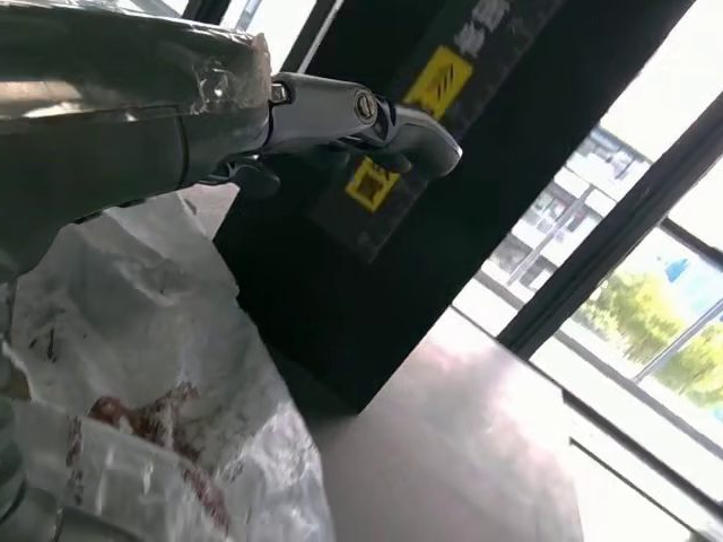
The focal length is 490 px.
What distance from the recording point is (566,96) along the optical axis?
21.8 centimetres

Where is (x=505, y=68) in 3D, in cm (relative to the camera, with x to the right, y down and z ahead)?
(6.4, -9.1, 22.1)

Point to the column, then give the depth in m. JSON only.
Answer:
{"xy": [391, 225], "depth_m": 0.251}

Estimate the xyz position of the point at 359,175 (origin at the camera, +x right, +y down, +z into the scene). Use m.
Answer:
(-0.001, -0.049, 0.249)

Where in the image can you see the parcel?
[154,339]

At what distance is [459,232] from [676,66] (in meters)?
1.731

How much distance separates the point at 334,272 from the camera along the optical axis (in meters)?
0.265

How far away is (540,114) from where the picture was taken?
0.728 feet

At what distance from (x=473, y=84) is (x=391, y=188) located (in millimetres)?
61

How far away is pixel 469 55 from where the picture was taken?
223mm

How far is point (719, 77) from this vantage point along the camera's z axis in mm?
1542

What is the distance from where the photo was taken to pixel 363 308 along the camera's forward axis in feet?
0.873

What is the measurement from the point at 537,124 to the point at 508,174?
2.5cm

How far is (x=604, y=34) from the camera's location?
209 millimetres

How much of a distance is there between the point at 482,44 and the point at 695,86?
1729 mm

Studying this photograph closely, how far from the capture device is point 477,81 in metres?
0.225
